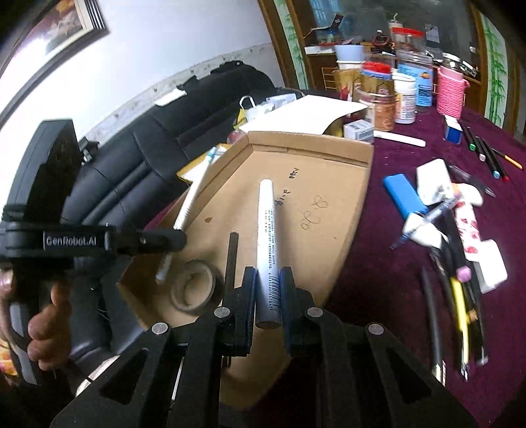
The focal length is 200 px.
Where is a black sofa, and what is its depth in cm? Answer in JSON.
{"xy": [148, 158], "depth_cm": 86.9}
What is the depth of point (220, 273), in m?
0.197
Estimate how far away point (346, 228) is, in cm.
19.5
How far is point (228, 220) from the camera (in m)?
0.245
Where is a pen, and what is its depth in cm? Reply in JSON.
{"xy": [194, 194], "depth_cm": 19.1}
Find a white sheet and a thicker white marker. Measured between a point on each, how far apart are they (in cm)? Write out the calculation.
White sheet: at (306, 114), depth ≈ 31.3 cm
Thicker white marker: at (268, 227), depth ≈ 15.3 cm
Offset across the image ≈ 20.6 cm
Depth offset = 31.3 - 15.3 = 16.0 cm
Total distance = sqrt(offset across the image^2 + depth offset^2) = sqrt(20.6^2 + 16.0^2) = 26.1 cm
